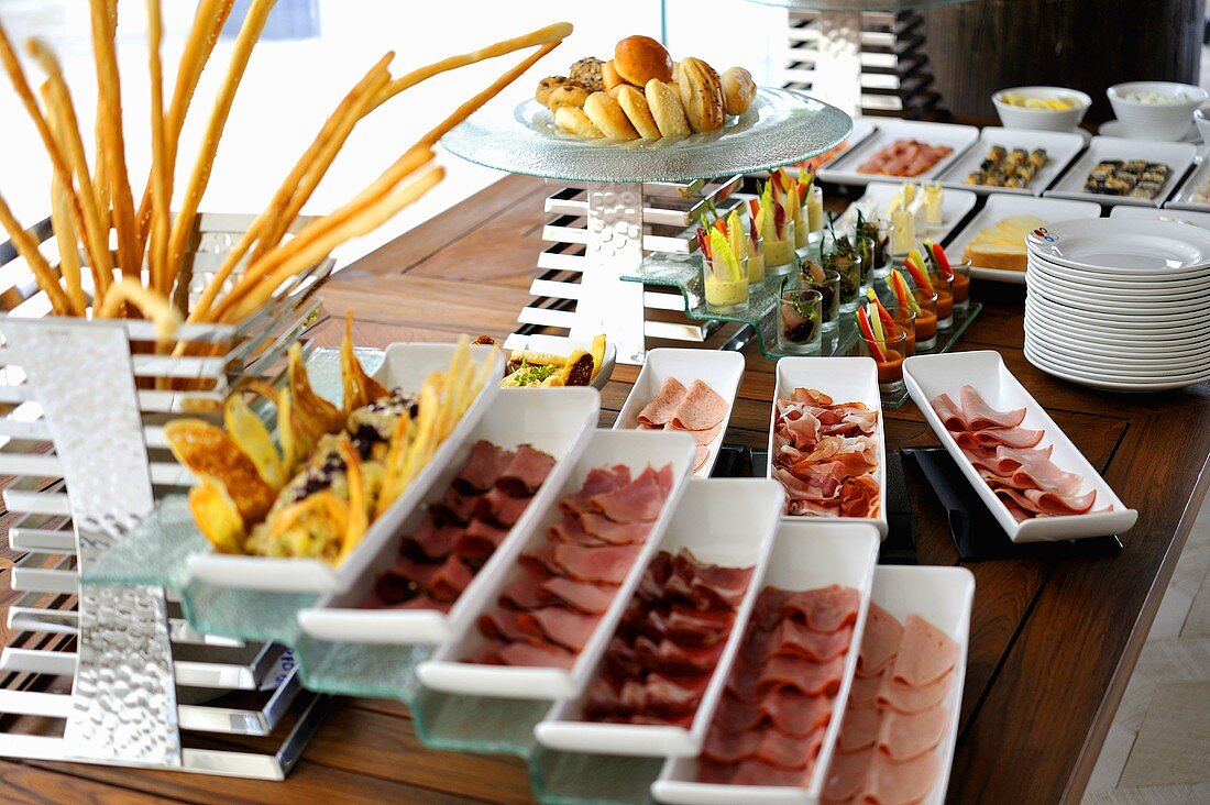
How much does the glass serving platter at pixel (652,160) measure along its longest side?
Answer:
approximately 1.4 ft
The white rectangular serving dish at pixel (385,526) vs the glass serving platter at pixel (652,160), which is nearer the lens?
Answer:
the white rectangular serving dish
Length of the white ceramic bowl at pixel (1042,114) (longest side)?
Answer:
approximately 0.5 ft
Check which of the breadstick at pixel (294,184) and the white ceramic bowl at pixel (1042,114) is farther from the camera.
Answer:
the white ceramic bowl
